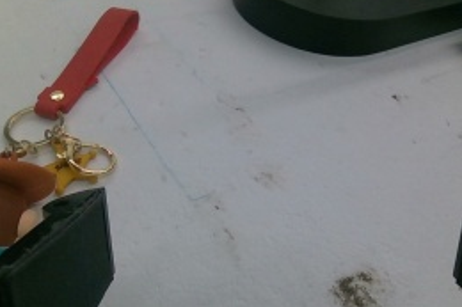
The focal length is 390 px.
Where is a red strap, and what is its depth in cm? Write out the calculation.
Location: (82, 62)
Edge pixels: (75, 54), (99, 73)
Span in the image = √((99 - 75)² + (73 - 54)²) = 31 px
Real span ≈ 1.9 cm
Depth = focal length · real span / span in the image = 390 · 1.9 / 31 = 23.9 cm
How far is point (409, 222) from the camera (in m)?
0.205
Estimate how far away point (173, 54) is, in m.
0.270
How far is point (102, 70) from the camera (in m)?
0.247
